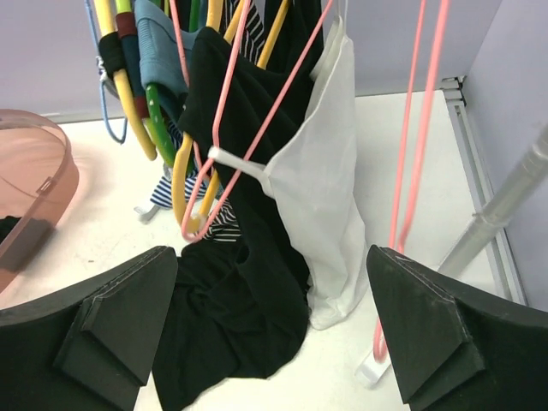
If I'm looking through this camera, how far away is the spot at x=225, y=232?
Approximately 60.1 centimetres.
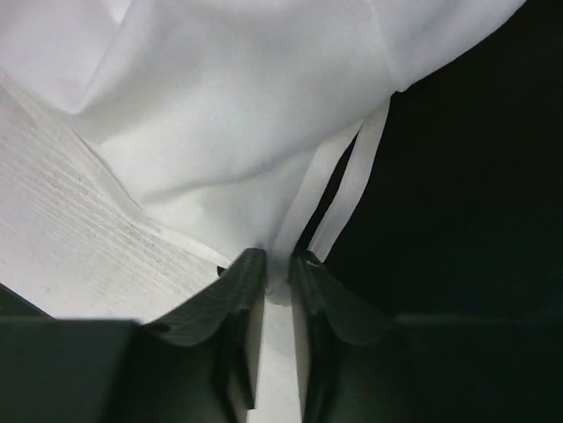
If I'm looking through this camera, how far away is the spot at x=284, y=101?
Approximately 11.4 centimetres.
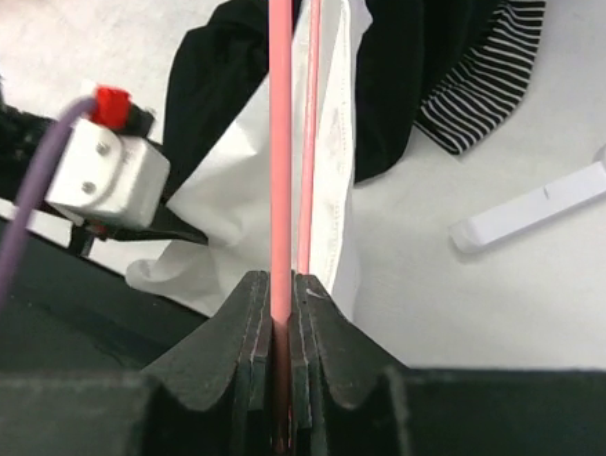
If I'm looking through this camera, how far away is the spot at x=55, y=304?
Approximately 53.6 centimetres.
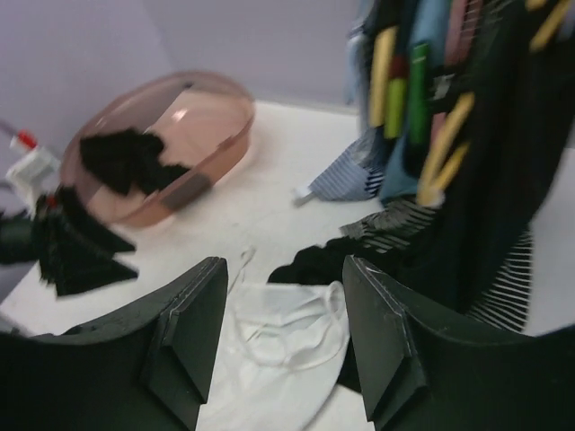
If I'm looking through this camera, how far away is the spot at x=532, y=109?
Approximately 28.1 centimetres.
